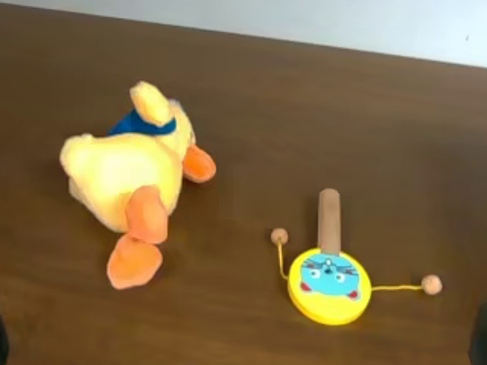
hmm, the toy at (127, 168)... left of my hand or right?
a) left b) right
a) left
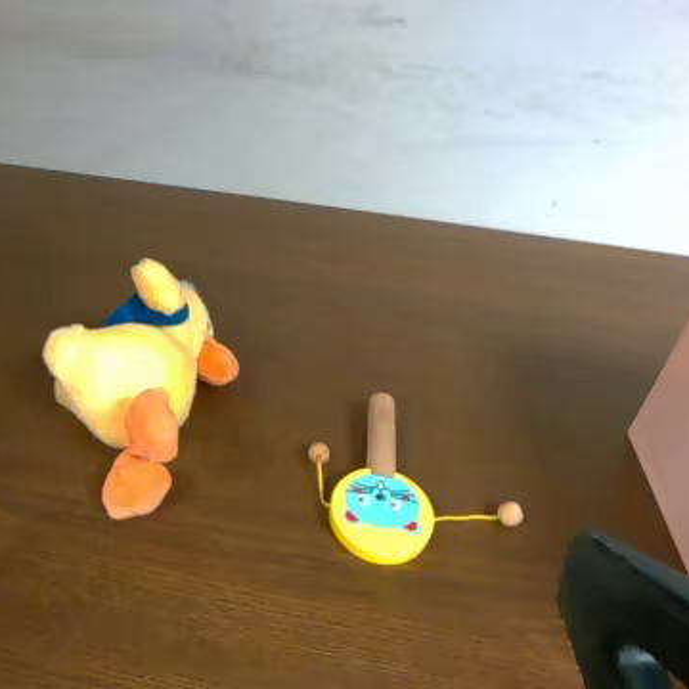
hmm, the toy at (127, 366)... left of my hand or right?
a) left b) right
a) left
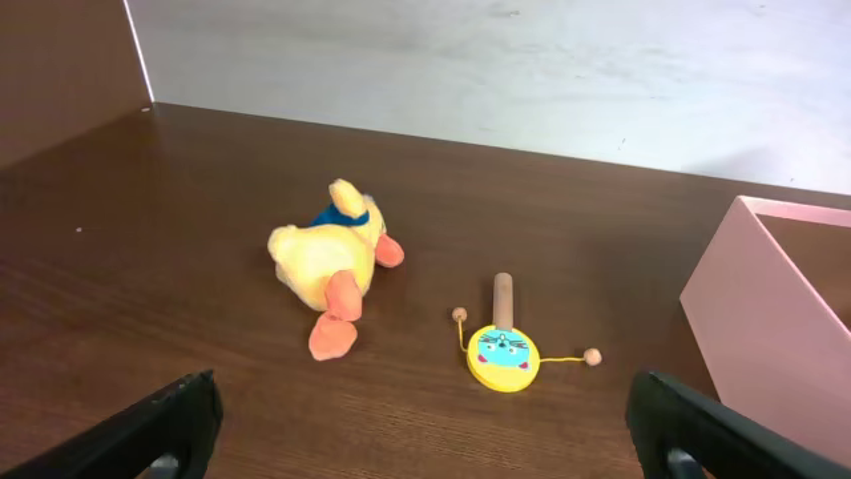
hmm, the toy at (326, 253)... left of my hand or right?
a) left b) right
a) left
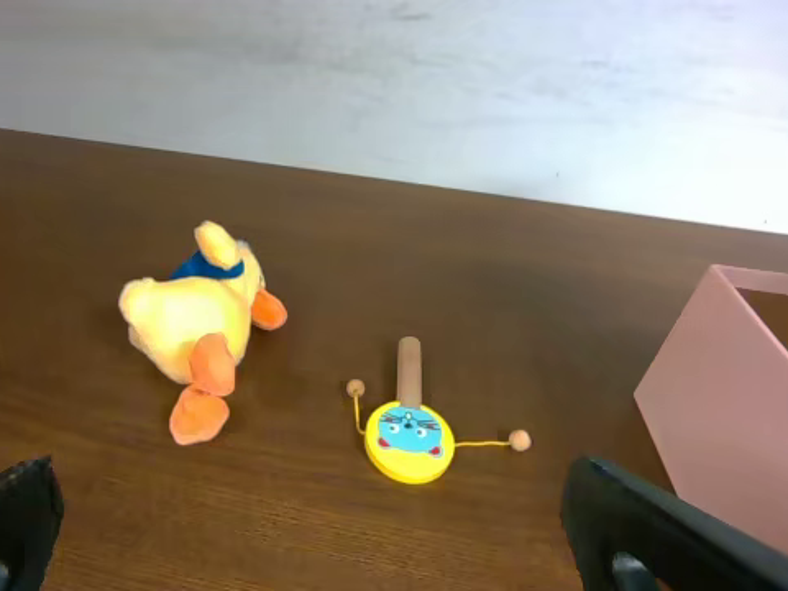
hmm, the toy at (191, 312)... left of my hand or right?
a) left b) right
a) left
